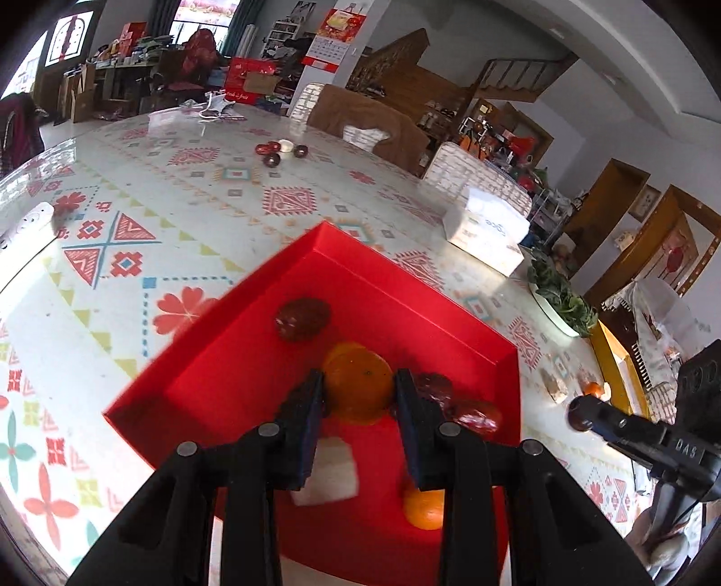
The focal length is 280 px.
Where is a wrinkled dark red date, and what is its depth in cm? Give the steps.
Location: (301, 318)
Opposite edges: (298, 299), (307, 339)
Span in pixels = sqrt((307 - 298)^2 + (339 - 299)^2) = 41 px
Physical span: about 2.8 cm
Depth = focal length * physical span / span in pixels = 280 * 2.8 / 41 = 19.1 cm
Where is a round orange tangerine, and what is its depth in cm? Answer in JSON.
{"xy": [359, 379], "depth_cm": 11.1}
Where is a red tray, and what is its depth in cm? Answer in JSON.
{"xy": [224, 377], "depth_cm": 15.0}
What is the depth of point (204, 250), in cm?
21.2
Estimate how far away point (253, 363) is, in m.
0.17
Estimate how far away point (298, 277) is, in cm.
23.4
